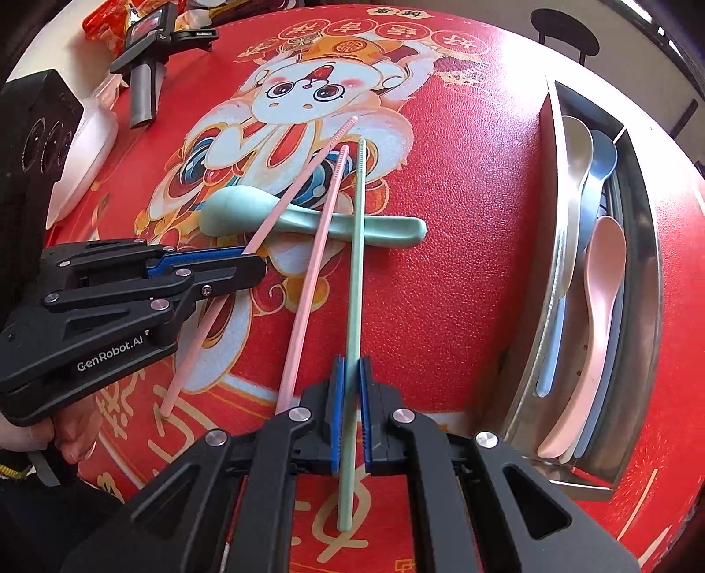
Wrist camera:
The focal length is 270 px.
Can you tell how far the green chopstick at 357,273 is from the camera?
Approximately 5.1 in.
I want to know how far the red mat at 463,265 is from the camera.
Around 5.4 in.
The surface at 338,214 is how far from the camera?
5.8 in.
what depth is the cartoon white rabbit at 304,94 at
7.5 in.
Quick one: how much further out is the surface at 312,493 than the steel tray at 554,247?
1.0 in.
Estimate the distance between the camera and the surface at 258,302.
I'd say 5.8 in.
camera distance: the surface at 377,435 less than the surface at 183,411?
yes
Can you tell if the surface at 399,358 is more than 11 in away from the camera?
no
